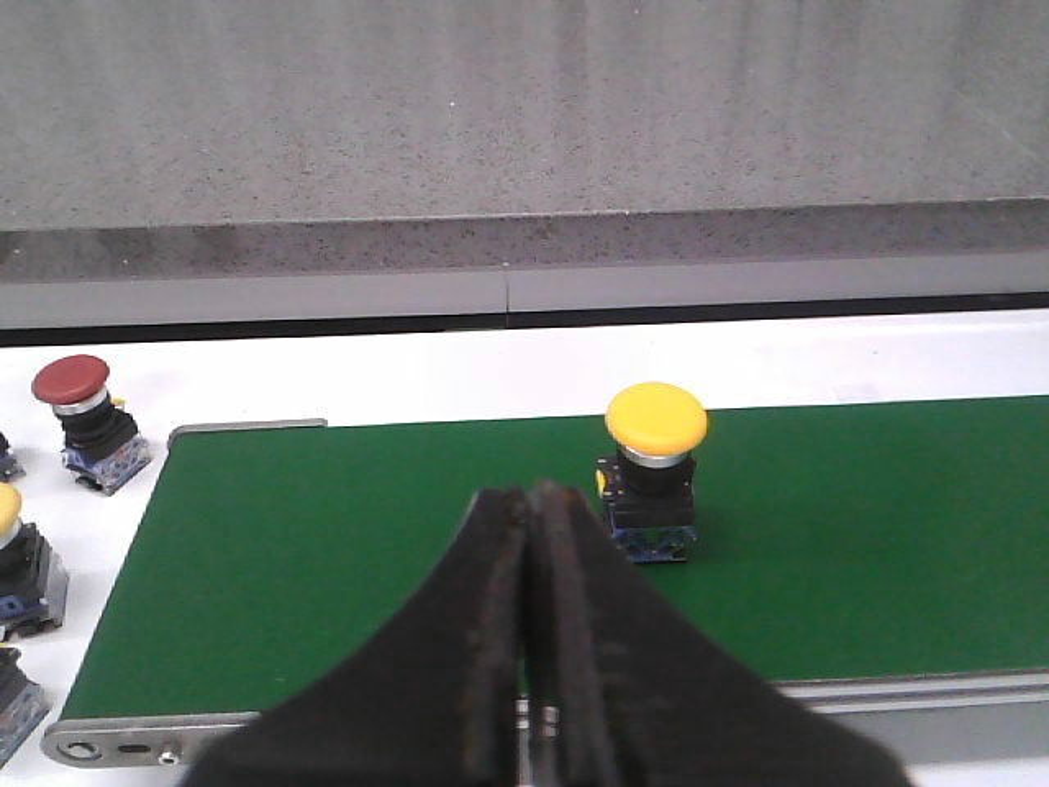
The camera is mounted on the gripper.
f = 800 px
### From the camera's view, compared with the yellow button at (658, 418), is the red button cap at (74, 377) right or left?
Left

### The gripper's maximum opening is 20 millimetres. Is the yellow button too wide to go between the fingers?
Yes

